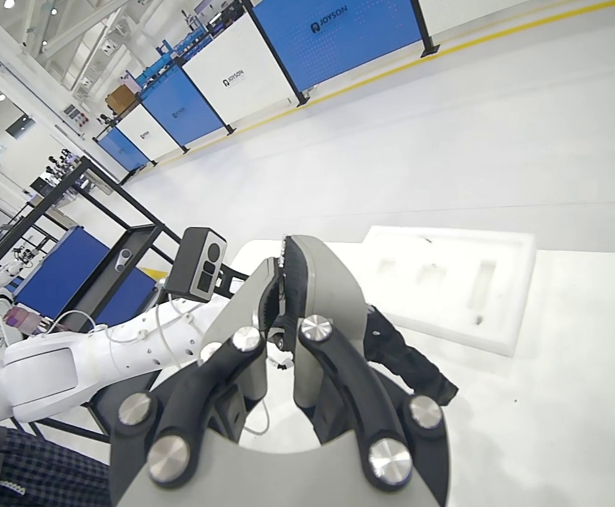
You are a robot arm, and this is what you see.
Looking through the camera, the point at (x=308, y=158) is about 99.0in away.
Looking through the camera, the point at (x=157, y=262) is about 99.6in away.
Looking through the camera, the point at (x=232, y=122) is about 160.9in away.
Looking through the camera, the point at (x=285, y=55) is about 120.0in away.
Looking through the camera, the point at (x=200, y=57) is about 134.6in away.
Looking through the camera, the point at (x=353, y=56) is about 111.6in away.
